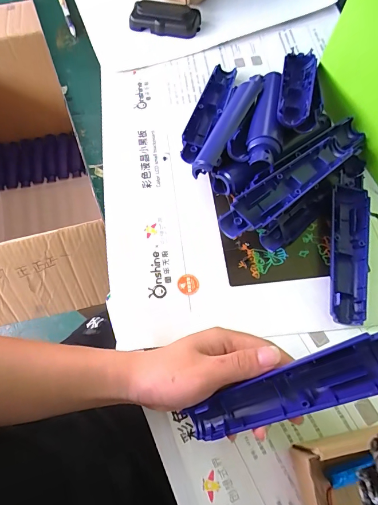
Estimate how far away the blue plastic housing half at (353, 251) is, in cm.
34.9
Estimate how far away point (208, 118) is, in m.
0.425
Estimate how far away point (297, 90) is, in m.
0.396
